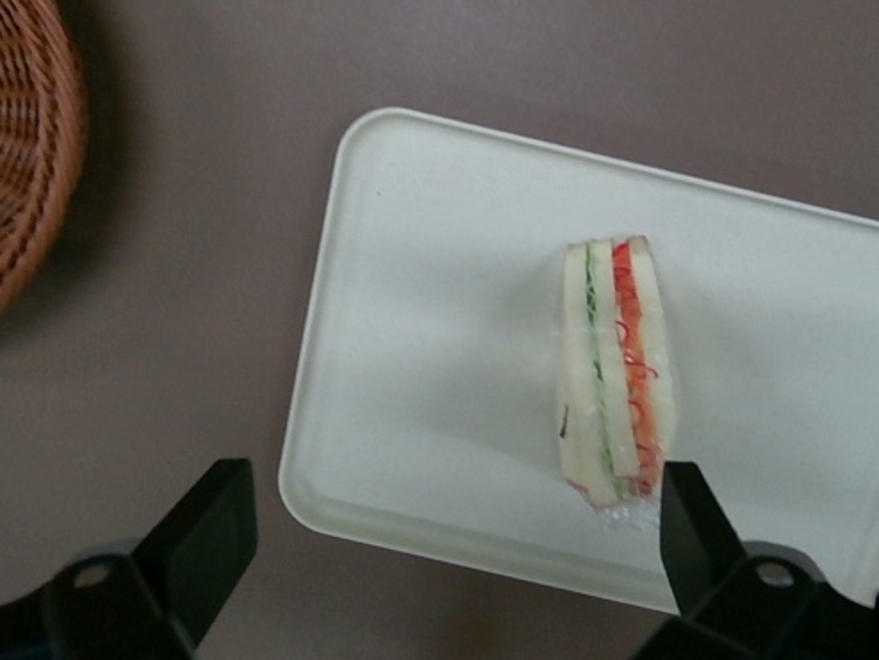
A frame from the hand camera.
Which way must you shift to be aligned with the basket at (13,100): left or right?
Left.
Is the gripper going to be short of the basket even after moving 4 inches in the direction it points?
Yes.
